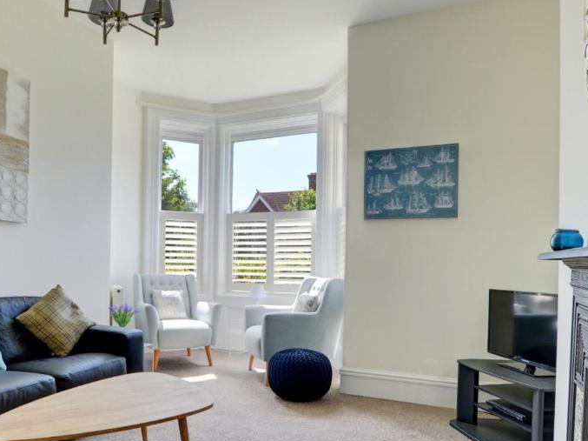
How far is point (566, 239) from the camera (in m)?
1.69
